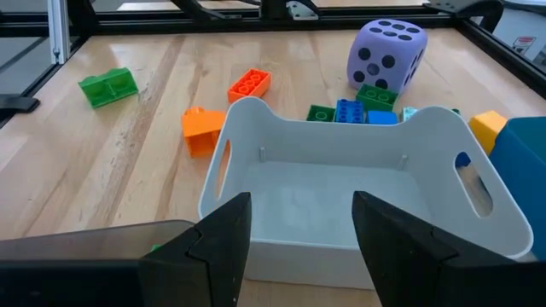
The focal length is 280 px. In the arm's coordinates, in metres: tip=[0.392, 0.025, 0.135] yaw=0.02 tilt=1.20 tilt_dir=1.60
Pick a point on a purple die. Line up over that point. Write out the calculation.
Purple die: at (389, 43)
Going straight down, the gripper lands: below the image
Offset right in the image ≈ 0.128 m
Offset up in the image ≈ 0.267 m
Image right, in the arm's axes = (cos(yaw), sin(yaw)) = (cos(0.02), sin(0.02)) = (1.000, 0.020)
Image up, in the arm's axes = (-sin(yaw), cos(yaw)) = (-0.020, 1.000)
Move = offset right × image right + offset up × image up = 0.128 × (1.000, 0.020) + 0.267 × (-0.020, 1.000) = (0.123, 0.270) m
Goal = tip + move = (0.392, 0.025) + (0.123, 0.270) = (0.515, 0.295) m
Distance to move = √(0.123² + 0.270²) = 0.297 m
Lined up before moving (within 0.02 m)? 0.297 ≥ 0.02, so no
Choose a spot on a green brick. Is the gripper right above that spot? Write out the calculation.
Green brick: at (108, 86)
Going straight down, the gripper lands: below the image
Offset right in the image ≈ -0.233 m
Offset up in the image ≈ 0.264 m
Image right, in the arm's axes = (cos(yaw), sin(yaw)) = (cos(0.02), sin(0.02)) = (1.000, 0.020)
Image up, in the arm's axes = (-sin(yaw), cos(yaw)) = (-0.020, 1.000)
Move = offset right × image right + offset up × image up = -0.233 × (1.000, 0.020) + 0.264 × (-0.020, 1.000) = (-0.238, 0.259) m
Goal = tip + move = (0.392, 0.025) + (-0.238, 0.259) = (0.154, 0.284) m
Distance to move = √((-0.238)² + 0.259²) = 0.352 m
Lined up (within 0.02 m)? 0.352 ≥ 0.02, so no
